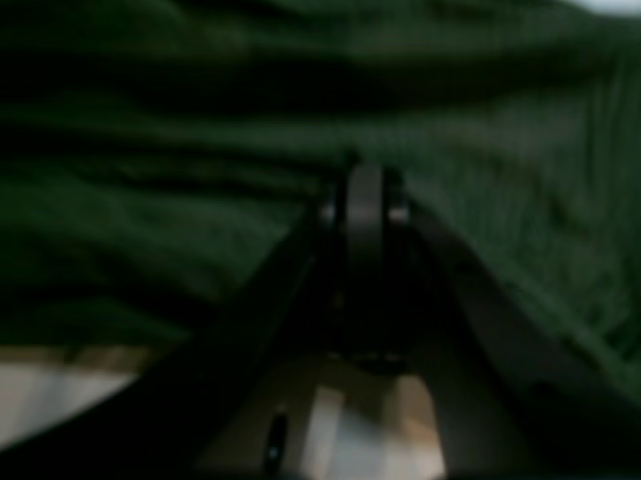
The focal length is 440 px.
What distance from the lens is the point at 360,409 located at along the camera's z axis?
15.6cm

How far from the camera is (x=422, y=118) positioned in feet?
0.539

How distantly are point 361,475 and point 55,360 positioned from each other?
10.6 centimetres

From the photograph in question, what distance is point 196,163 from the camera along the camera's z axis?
0.525 ft

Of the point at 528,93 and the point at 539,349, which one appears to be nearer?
the point at 539,349

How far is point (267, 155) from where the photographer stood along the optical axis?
160 mm

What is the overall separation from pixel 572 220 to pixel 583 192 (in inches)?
0.50

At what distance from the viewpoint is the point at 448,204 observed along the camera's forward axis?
0.159m

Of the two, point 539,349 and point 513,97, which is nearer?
point 539,349

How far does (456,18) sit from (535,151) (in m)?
0.061

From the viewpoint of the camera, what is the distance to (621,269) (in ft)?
0.494

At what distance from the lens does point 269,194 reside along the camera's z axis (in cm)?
16.1

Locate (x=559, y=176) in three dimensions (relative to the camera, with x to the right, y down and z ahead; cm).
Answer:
(9.2, -2.4, 15.8)

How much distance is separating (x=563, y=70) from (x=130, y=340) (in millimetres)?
188

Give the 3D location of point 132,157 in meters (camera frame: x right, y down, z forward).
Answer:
(-0.064, -0.029, 0.160)

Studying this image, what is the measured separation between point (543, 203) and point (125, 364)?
154 millimetres

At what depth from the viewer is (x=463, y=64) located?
0.163 metres

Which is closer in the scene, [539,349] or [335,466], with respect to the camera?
[539,349]

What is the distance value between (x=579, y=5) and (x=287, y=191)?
0.477 ft

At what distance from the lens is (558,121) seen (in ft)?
0.533

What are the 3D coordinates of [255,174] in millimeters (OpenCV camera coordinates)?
(-22, -23, 160)
